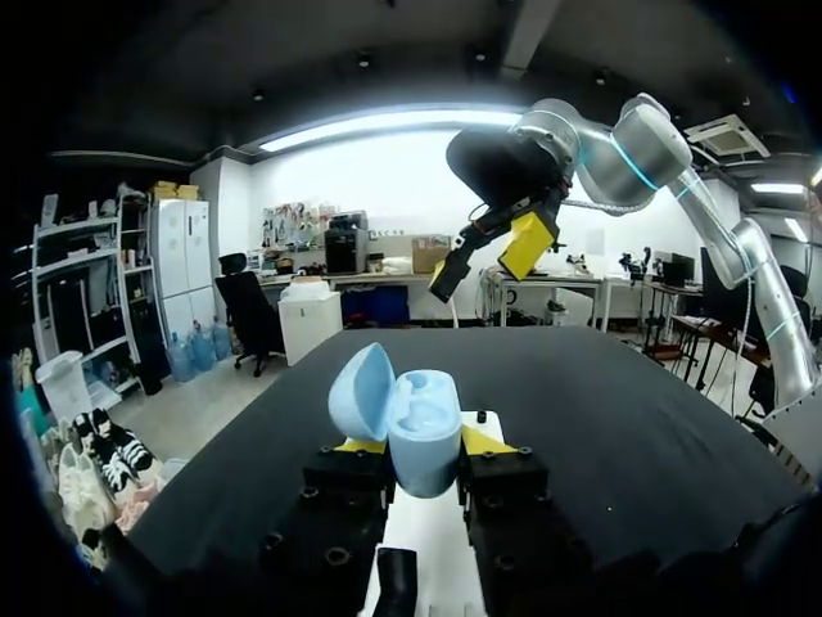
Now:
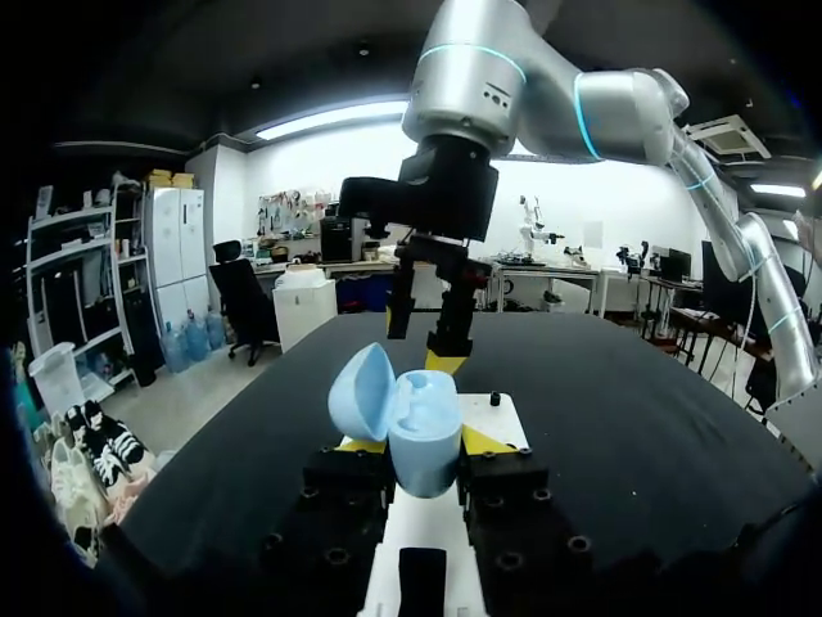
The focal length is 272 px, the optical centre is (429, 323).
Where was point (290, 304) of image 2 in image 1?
[296, 315]
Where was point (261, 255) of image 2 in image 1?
[266, 266]
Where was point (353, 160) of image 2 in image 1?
[357, 171]
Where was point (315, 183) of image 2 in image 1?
[319, 195]
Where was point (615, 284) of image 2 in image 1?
[619, 291]
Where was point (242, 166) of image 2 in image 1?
[246, 178]
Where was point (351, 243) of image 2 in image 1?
[355, 255]
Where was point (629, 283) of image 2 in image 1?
[633, 290]
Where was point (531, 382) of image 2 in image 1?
[524, 394]
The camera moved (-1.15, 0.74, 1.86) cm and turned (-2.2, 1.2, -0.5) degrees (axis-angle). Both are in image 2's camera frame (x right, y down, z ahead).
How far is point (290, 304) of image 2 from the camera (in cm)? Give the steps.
In image 1: (296, 315)
Lens distortion: too large to triangulate
Depth ≈ 198.0 cm
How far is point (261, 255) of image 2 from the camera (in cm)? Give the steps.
In image 1: (266, 266)
Lens distortion: too large to triangulate
Depth ≈ 292.2 cm
